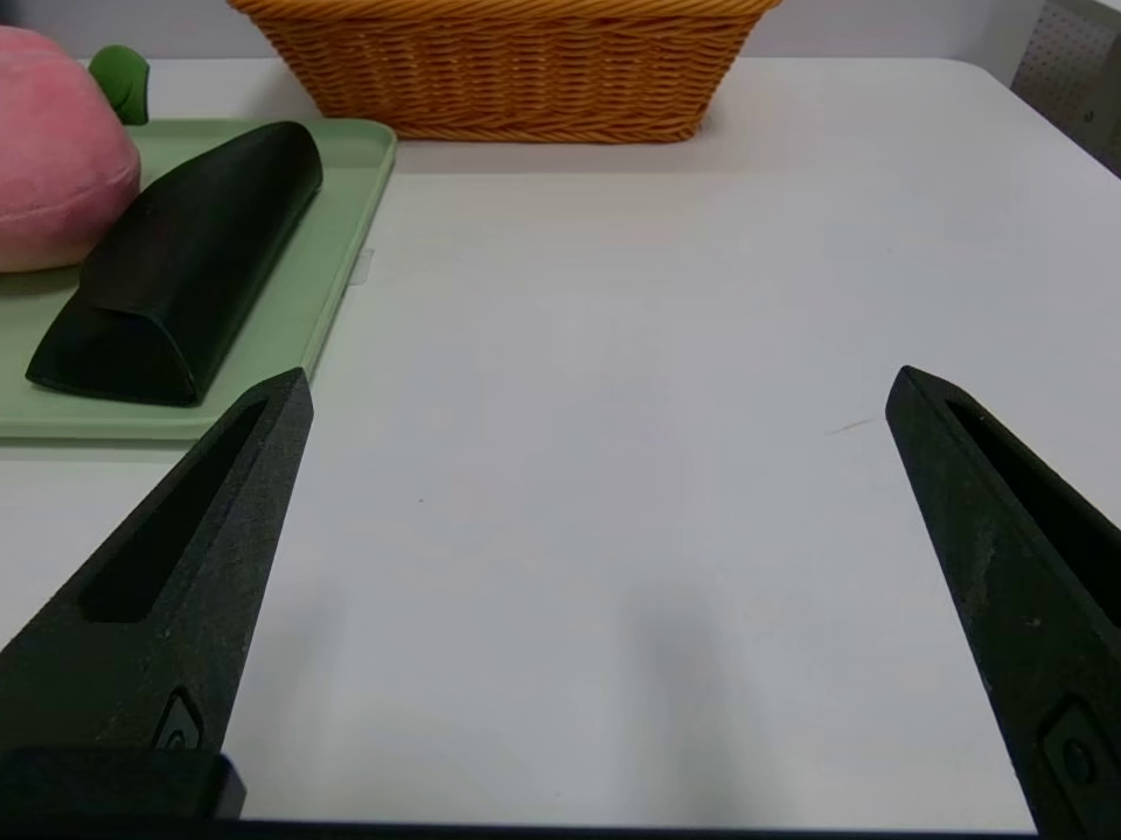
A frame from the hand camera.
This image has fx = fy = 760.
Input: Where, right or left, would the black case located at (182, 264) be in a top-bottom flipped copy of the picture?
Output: left
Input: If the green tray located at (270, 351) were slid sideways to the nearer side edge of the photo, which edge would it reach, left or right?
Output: left
